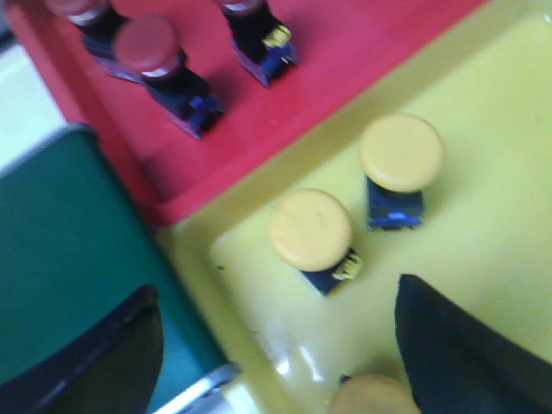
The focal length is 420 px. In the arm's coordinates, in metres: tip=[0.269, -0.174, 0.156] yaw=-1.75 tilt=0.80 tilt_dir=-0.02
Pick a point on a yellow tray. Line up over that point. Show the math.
Yellow tray: at (479, 81)
Where the gripper would land: (326, 354)
Error right in the picture ~ 0.111 m
Error up in the picture ~ 0.165 m
Picture right, in the arm's axes = (cos(yaw), sin(yaw)) = (cos(-1.75), sin(-1.75)) = (-0.178, -0.984)
Picture up, in the arm's axes = (-sin(yaw), cos(yaw)) = (0.984, -0.178)
Move = error right * picture right + error up * picture up = 0.111 * (-0.178, -0.984) + 0.165 * (0.984, -0.178) = (0.143, -0.139) m
Target = tip + move = (0.269, -0.174) + (0.143, -0.139) = (0.412, -0.313) m
Length of the move = sqrt(0.143**2 + (-0.139)**2) = 0.199 m
Already lined up (within 0.02 m)? 0.199 >= 0.02, so no
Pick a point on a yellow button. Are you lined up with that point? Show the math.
Yellow button: at (401, 147)
Where the gripper would land: (326, 354)
Error right in the picture ~ 0.046 m
Error up in the picture ~ 0.082 m
Picture right, in the arm's axes = (cos(yaw), sin(yaw)) = (cos(-1.75), sin(-1.75)) = (-0.178, -0.984)
Picture up, in the arm's axes = (-sin(yaw), cos(yaw)) = (0.984, -0.178)
Move = error right * picture right + error up * picture up = 0.046 * (-0.178, -0.984) + 0.082 * (0.984, -0.178) = (0.072, -0.060) m
Target = tip + move = (0.269, -0.174) + (0.072, -0.060) = (0.341, -0.234) m
Length of the move = sqrt(0.072**2 + (-0.060)**2) = 0.094 m
Lined up (within 0.02 m)? 0.094 >= 0.02, so no
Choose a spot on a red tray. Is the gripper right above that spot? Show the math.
Red tray: at (349, 40)
Where the gripper would land: (326, 354)
Error right in the picture ~ 0.032 m
Error up in the picture ~ 0.212 m
Picture right, in the arm's axes = (cos(yaw), sin(yaw)) = (cos(-1.75), sin(-1.75)) = (-0.178, -0.984)
Picture up, in the arm's axes = (-sin(yaw), cos(yaw)) = (0.984, -0.178)
Move = error right * picture right + error up * picture up = 0.032 * (-0.178, -0.984) + 0.212 * (0.984, -0.178) = (0.203, -0.069) m
Target = tip + move = (0.269, -0.174) + (0.203, -0.069) = (0.472, -0.243) m
Length of the move = sqrt(0.203**2 + (-0.069)**2) = 0.214 m
Lined up (within 0.02 m)? 0.214 >= 0.02, so no
